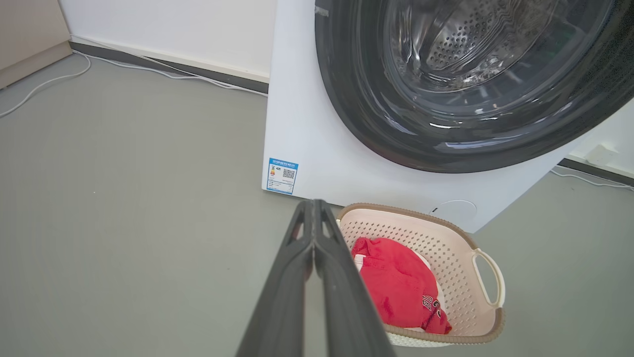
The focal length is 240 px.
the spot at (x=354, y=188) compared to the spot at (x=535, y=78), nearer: The spot at (x=535, y=78)
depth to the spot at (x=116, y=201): 581 mm
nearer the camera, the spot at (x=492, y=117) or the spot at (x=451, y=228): The spot at (x=492, y=117)
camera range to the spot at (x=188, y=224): 572 mm
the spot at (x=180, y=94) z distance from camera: 929 mm
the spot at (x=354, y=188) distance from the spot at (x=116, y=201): 591 mm
